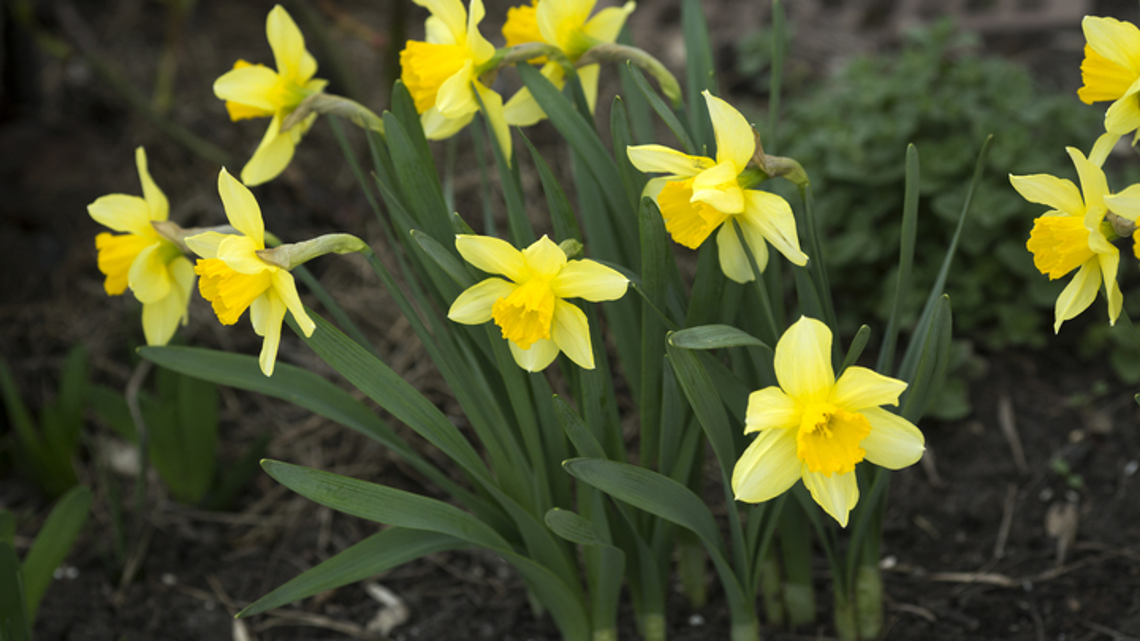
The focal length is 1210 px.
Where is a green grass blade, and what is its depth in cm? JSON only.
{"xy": [944, 274], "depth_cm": 50.4}
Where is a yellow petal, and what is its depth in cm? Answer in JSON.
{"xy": [168, 306], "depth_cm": 49.8}
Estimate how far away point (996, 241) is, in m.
0.743
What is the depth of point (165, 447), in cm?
64.8
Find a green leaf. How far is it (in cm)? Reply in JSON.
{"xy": [298, 394], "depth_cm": 51.5}
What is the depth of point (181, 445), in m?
0.655
